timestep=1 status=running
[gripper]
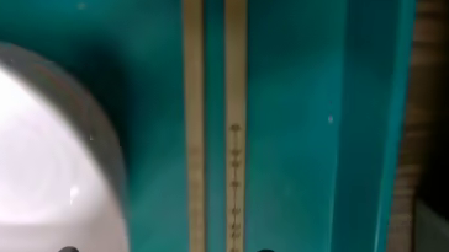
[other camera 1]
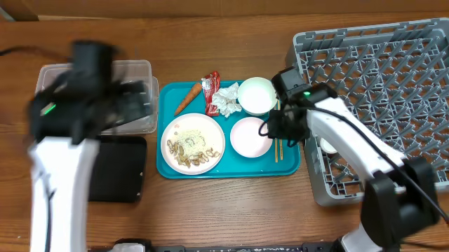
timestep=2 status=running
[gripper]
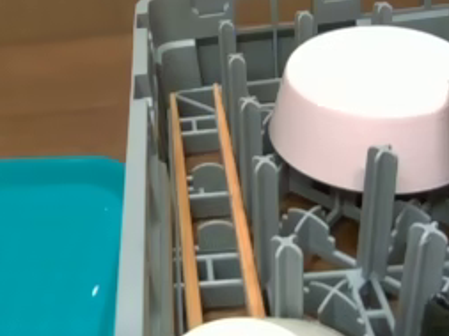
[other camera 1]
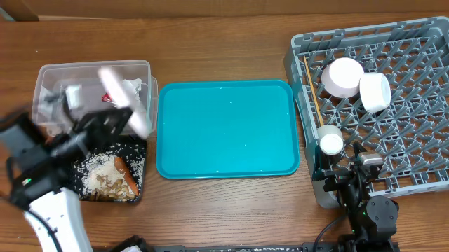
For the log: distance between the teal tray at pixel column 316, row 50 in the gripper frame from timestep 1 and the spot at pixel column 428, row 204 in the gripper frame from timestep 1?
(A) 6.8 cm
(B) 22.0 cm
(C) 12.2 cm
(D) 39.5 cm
A

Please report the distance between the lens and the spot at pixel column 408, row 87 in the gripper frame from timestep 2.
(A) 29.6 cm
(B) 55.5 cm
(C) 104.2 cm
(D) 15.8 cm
A

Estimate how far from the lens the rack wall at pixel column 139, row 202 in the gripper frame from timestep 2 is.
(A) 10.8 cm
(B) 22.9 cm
B

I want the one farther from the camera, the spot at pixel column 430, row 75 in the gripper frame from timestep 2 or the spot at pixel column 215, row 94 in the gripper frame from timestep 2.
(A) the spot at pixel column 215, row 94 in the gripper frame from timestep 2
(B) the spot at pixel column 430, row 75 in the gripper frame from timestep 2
A

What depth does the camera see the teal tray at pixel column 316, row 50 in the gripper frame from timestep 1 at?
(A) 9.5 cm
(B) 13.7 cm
B

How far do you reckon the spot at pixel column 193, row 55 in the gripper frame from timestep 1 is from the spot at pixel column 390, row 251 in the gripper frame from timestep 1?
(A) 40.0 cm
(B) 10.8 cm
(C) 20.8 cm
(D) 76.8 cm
B

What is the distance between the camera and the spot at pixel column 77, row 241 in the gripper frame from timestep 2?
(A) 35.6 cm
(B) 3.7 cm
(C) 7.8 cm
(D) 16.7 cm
A

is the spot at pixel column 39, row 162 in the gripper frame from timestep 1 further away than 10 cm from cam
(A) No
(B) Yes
B

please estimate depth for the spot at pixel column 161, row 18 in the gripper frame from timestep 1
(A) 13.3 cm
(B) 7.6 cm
A

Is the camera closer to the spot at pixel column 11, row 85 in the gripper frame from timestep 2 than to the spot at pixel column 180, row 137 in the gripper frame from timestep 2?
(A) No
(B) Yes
A

